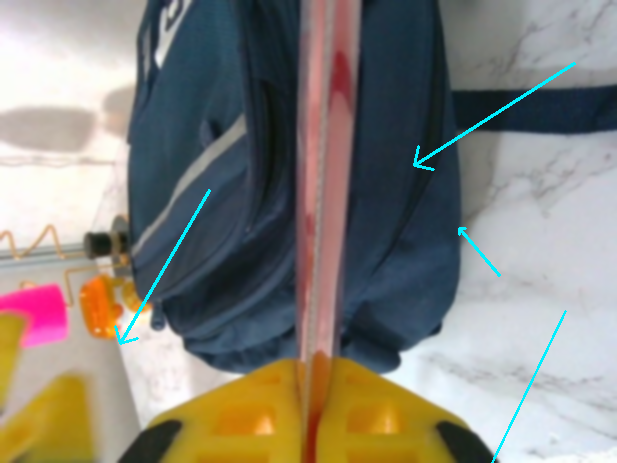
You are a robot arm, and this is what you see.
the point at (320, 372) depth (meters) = 0.068
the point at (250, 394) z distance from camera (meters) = 0.073
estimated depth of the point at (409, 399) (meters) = 0.071
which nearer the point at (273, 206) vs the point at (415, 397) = point at (415, 397)
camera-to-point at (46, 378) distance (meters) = 0.793
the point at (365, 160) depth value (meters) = 0.187
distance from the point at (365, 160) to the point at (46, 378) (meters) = 0.905
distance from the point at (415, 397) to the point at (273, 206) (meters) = 0.129
